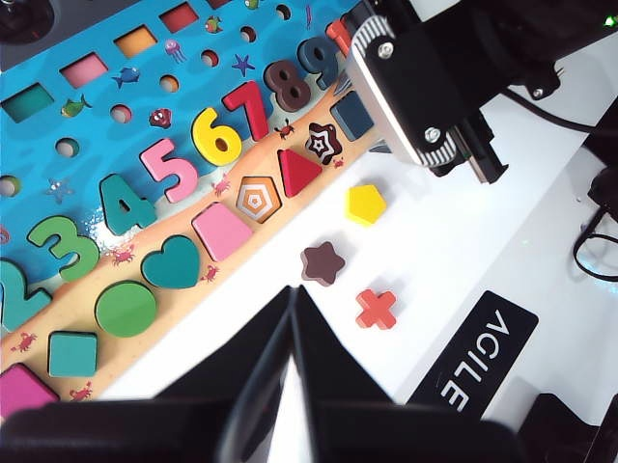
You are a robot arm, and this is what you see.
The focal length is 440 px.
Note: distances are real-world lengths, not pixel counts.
Query: Kindly provide the distance between the point at (346,312) and the point at (246,396).
Result: 25.4 cm
Query: camera to the point at (229,234) distance pls
Result: 30.5 cm
Query: Give me the depth of the point at (246,396).
Result: 8.9 cm
Query: Find the distance between the point at (229,234) and the point at (565,362).
Result: 34.8 cm
Query: is the point at (540,59) closer than 52 cm to the camera
Write 1 for yes and 0 for no.
Result: 1
Query: I want to know how far the point at (435,320) is from the camera.
Result: 35.7 cm
Query: What's the distance from my viewpoint to the point at (565,362)?
Result: 42.5 cm
